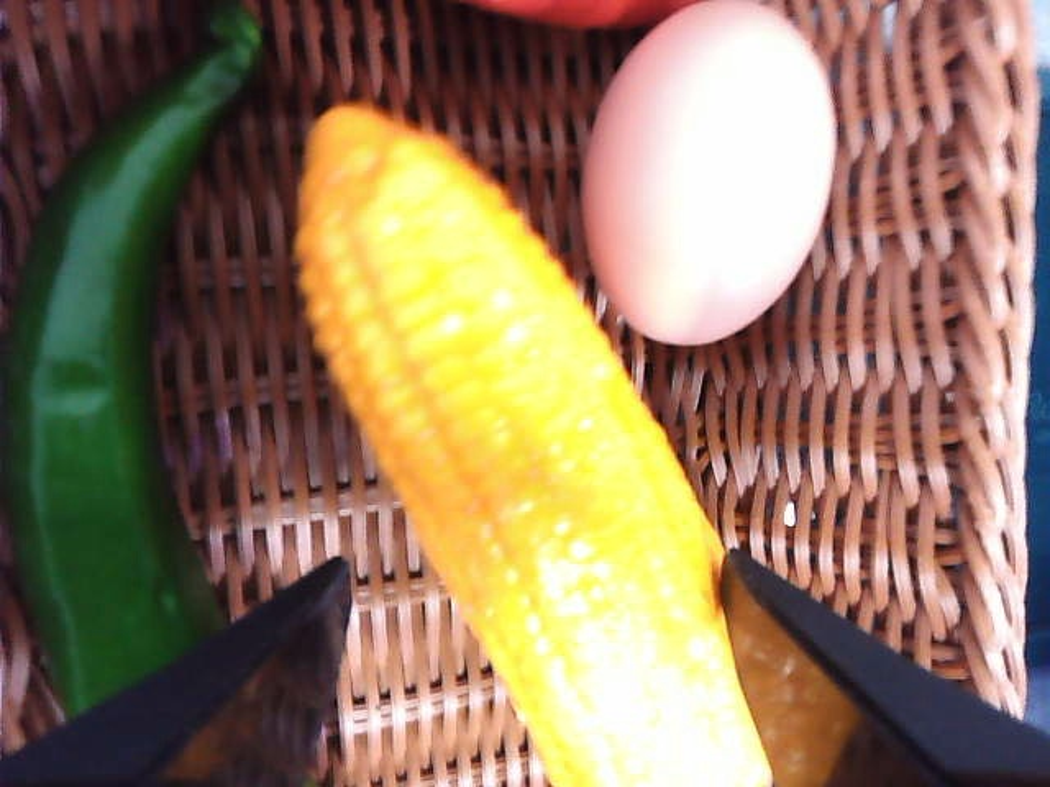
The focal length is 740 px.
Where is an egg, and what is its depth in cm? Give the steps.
Location: (709, 172)
Endpoints: (583, 172), (832, 172)
Size in the image = 832 − 583 = 249 px
Actual size ≈ 4.5 cm
Distance = focal length × actual size ÷ size in the image = 740 × 4.5 ÷ 249 = 13.4 cm
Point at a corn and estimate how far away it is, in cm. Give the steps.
Location: (525, 494)
Endpoints: (411, 522), (638, 400)
Size in the image = √((638 − 411)² + (522 − 400)²) = 258 px
Actual size ≈ 4.1 cm
Distance = focal length × actual size ÷ size in the image = 740 × 4.1 ÷ 258 = 11.8 cm
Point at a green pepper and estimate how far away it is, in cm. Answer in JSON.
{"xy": [82, 427], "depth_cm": 11.2}
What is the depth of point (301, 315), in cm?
14.5
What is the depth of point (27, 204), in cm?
13.0
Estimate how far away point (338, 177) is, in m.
0.112
